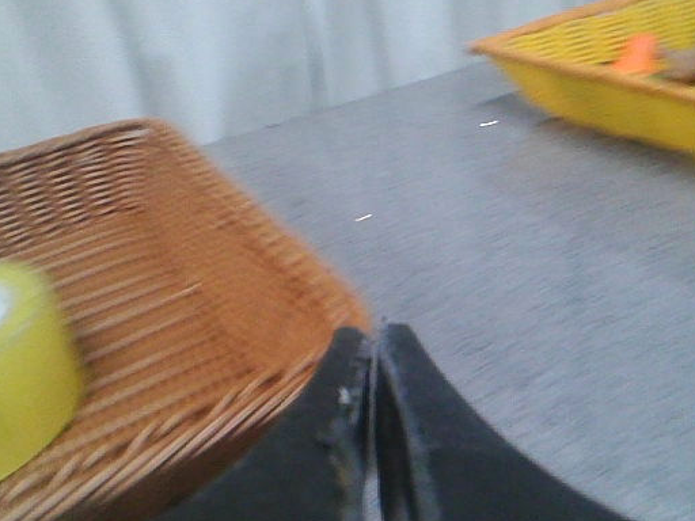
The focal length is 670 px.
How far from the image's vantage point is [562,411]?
272 millimetres

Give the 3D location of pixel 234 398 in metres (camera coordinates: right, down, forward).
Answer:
(-0.034, 0.042, 0.209)

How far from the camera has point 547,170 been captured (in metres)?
0.466

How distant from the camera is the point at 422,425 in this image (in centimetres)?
7.9

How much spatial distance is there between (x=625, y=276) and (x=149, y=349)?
0.241 meters

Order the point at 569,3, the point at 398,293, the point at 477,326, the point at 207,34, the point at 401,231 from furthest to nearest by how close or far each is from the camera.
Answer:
the point at 569,3
the point at 207,34
the point at 401,231
the point at 398,293
the point at 477,326

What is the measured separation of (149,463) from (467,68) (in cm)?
60.9

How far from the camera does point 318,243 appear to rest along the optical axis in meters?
0.423

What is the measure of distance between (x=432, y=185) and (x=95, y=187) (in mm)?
232

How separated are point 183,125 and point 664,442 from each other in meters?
0.493

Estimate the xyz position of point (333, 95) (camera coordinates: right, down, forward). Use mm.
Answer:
(-14, -164, 658)

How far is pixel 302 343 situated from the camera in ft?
0.854

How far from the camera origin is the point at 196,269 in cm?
36.9

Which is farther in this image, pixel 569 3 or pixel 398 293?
pixel 569 3

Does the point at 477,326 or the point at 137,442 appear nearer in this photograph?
the point at 137,442

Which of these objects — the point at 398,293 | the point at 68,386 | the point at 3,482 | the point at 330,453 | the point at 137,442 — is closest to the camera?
the point at 330,453

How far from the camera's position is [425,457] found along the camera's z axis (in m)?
0.072

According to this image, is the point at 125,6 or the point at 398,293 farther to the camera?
the point at 125,6

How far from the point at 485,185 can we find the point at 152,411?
271 millimetres

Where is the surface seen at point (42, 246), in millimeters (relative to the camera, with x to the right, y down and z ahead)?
(-196, -10, 442)

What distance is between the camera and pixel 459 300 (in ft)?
1.141

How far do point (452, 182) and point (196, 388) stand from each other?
0.823 ft

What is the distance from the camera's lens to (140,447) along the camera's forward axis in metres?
0.197
